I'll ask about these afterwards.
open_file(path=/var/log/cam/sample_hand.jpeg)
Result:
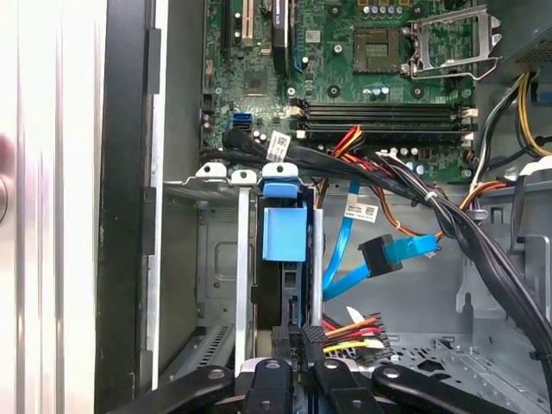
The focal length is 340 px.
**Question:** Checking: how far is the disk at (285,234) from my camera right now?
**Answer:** 0.168 m.

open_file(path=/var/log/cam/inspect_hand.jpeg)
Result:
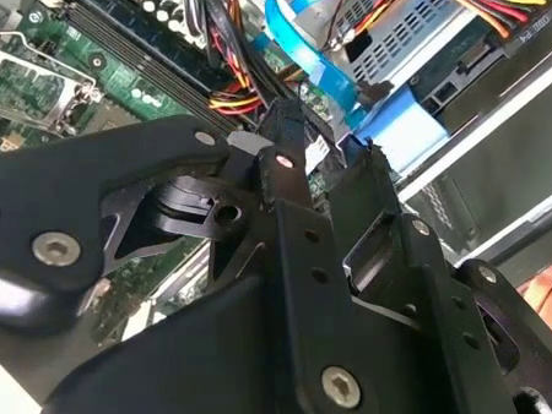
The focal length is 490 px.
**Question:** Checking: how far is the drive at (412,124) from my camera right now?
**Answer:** 0.186 m.

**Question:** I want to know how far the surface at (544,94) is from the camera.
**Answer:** 0.256 m.

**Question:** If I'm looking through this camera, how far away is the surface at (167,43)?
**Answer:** 0.289 m.

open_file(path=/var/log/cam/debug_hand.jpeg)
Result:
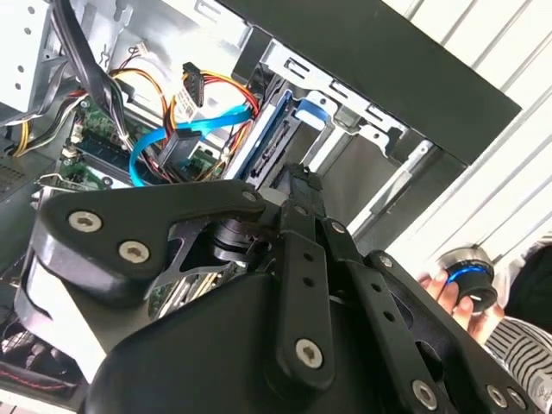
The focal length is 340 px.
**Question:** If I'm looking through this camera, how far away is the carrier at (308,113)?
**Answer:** 0.178 m.

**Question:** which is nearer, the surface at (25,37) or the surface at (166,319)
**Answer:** The surface at (166,319).

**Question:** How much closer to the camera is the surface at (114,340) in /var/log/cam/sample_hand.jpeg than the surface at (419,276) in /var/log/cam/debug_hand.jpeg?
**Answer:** 0.298 m.

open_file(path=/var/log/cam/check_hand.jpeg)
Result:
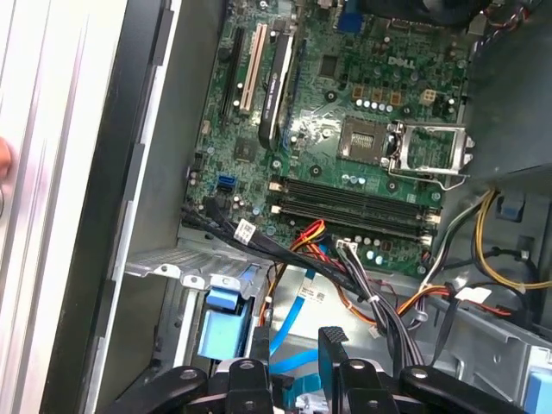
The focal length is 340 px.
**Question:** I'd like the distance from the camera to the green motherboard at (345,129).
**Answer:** 0.333 m.

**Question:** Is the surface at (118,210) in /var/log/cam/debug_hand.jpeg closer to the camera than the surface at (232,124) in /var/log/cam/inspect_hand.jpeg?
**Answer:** Yes.

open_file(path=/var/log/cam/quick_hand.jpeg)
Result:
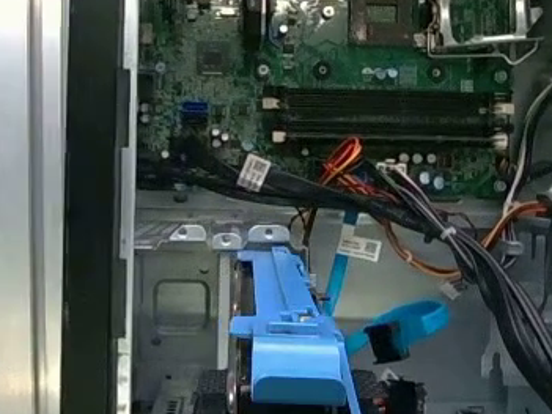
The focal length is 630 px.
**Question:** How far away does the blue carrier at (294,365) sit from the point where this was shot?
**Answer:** 0.120 m.

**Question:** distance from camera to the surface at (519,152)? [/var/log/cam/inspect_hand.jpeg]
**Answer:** 0.253 m.

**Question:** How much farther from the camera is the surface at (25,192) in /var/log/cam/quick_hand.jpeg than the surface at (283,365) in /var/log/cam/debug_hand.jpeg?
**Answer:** 0.351 m.

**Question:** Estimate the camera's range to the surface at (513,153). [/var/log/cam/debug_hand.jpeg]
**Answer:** 0.359 m.

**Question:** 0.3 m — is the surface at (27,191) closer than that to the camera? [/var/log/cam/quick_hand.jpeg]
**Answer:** No.

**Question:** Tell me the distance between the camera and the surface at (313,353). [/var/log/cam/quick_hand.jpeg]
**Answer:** 0.123 m.

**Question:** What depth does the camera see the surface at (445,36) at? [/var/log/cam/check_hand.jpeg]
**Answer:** 0.330 m.

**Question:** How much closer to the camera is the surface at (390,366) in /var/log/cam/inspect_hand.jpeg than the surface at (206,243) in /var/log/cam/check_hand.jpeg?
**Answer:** 0.268 m.

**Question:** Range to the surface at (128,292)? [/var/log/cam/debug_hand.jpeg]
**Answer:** 0.066 m.

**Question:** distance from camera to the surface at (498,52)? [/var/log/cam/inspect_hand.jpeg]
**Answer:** 0.172 m.

